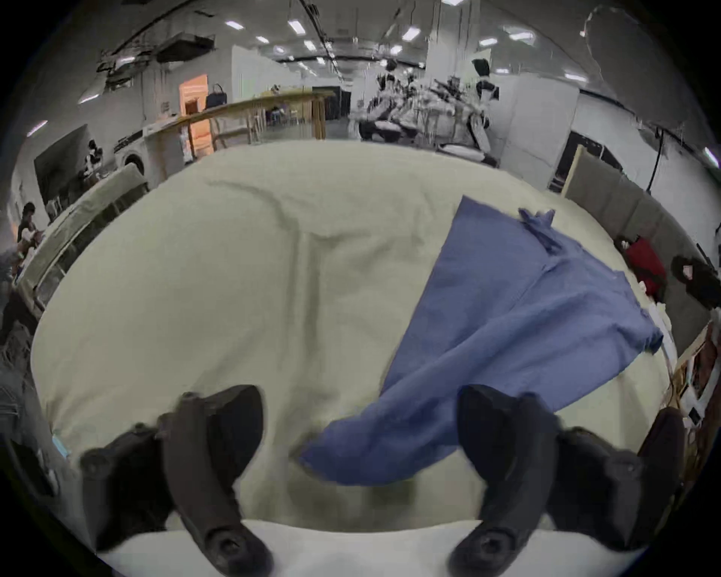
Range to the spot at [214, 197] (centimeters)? around 34.4 cm
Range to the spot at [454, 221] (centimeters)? around 30.7 cm
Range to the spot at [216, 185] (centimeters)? around 39.5 cm
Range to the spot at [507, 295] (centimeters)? around 20.2 cm
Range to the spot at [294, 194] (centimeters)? around 34.1 cm
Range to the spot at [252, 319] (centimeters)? around 16.6 cm
